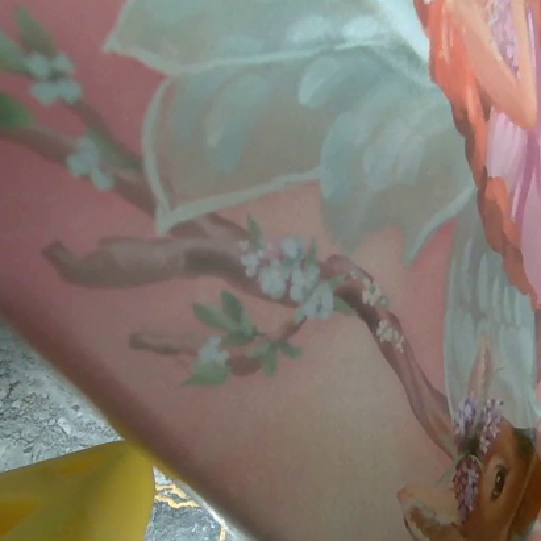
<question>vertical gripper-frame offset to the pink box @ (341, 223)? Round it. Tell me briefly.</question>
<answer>Looks like 2 in up.</answer>
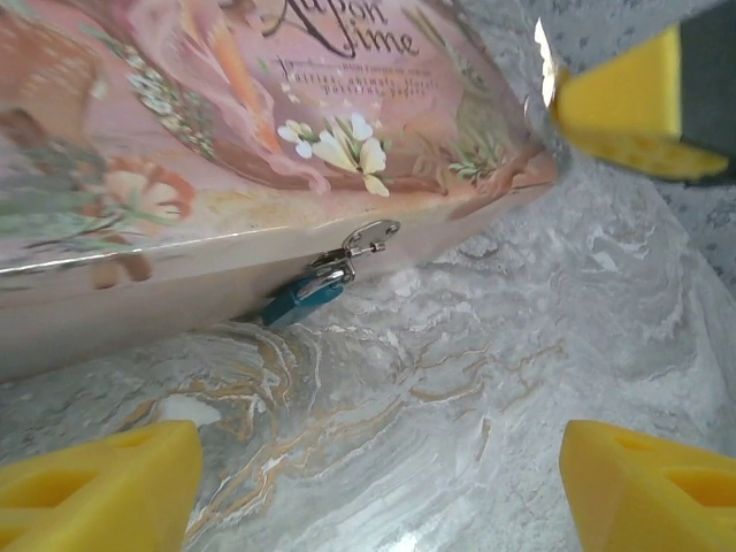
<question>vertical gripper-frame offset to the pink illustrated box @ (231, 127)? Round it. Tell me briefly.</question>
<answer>Looks like 2 in up.</answer>
